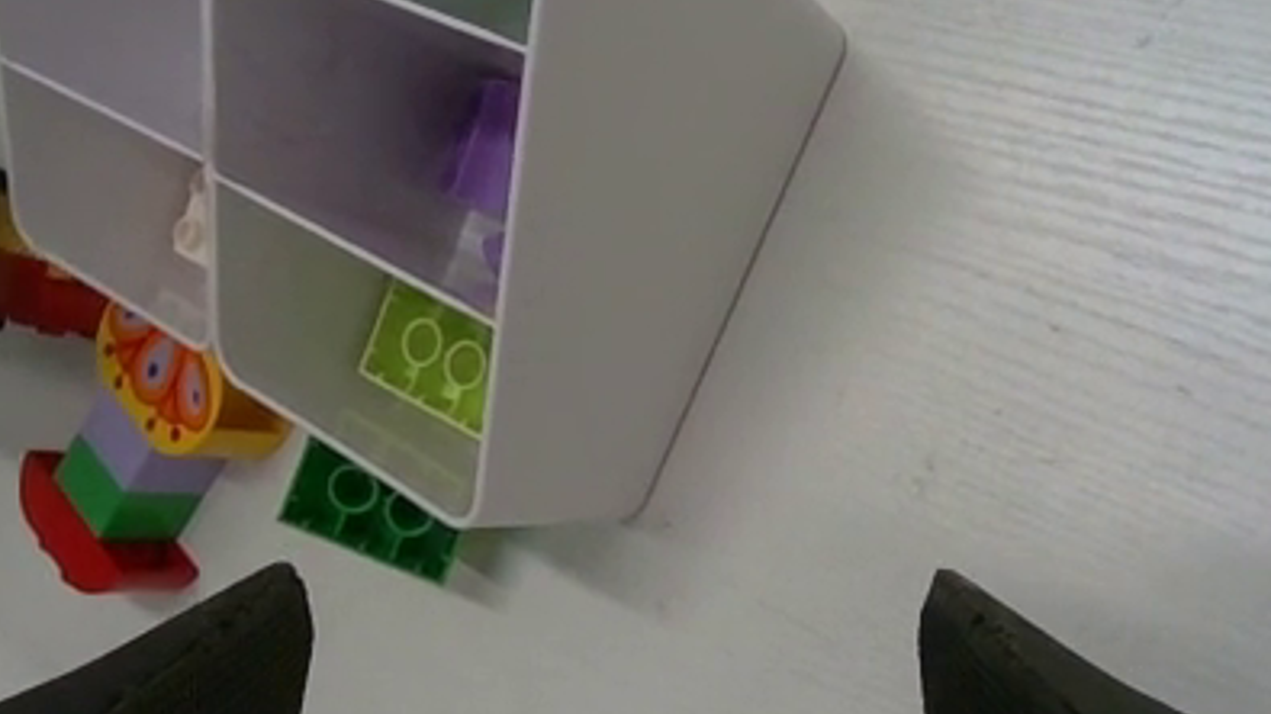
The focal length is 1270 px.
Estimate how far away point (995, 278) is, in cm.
29.6
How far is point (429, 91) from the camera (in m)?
0.328
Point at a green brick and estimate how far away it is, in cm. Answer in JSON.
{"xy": [123, 519], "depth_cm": 40.1}
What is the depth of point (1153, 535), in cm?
27.6
